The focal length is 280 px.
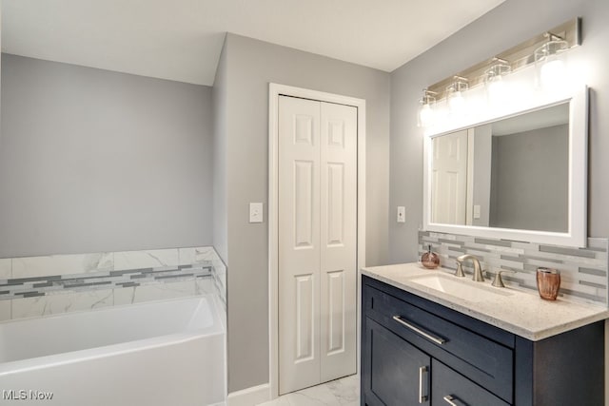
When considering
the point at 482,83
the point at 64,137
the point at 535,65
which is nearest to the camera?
the point at 535,65

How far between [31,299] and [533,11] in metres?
3.64

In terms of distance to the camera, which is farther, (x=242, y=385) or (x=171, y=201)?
(x=171, y=201)

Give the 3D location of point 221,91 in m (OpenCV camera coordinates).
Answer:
(-0.60, -0.81, 2.01)

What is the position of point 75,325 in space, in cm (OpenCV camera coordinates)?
(-177, 95, 215)

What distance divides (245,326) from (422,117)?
5.96ft

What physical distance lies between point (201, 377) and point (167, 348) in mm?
296

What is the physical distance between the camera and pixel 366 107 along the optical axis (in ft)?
7.21

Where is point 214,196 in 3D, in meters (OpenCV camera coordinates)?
(-0.78, -0.06, 2.42)

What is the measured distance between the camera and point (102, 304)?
2.28 meters

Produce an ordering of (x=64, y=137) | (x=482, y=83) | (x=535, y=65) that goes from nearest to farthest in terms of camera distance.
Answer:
(x=535, y=65), (x=482, y=83), (x=64, y=137)

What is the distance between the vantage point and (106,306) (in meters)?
2.29

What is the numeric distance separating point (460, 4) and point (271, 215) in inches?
63.0

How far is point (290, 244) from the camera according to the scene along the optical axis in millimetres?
1949

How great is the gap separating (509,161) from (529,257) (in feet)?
1.63

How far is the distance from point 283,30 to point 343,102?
640mm

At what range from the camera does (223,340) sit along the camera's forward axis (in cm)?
181

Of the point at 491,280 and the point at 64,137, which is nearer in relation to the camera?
the point at 491,280

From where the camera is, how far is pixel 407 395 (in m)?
1.34

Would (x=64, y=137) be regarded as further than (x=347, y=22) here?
Yes

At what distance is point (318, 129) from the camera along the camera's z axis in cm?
201

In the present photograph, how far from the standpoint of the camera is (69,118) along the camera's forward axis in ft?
7.20

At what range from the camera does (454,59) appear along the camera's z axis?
5.72ft
